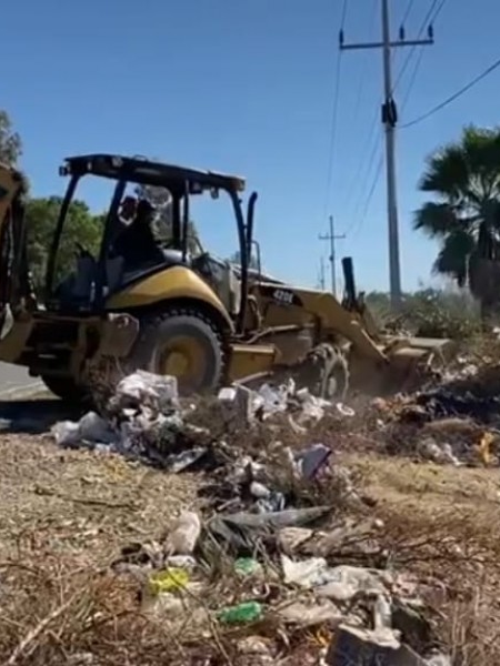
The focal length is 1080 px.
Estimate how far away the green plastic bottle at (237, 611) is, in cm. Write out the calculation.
Opposite edges: (218, 619), (262, 609)
True size ~ 19.5 cm
Size in the image = sqrt((262 - 218)**2 + (619 - 609)**2) = 45 px
Depth = focal length * true size / size in the image = 1080 * 19.5 / 45 = 468.0 cm
